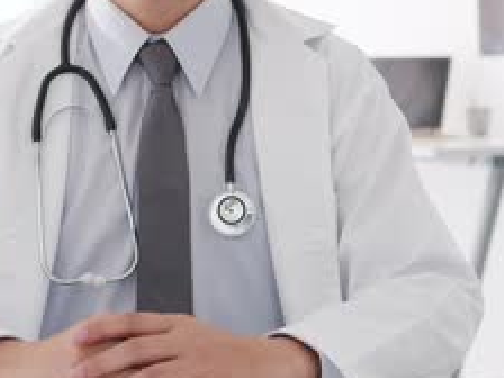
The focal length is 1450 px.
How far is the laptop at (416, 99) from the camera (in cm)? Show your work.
Edge pixels: (371, 61), (451, 61)
Actual span ≈ 23.7 cm
Span in the image = 451 - 371 = 80 px
Depth = focal length * actual span / span in the image = 1450 * 23.7 / 80 = 429.6 cm
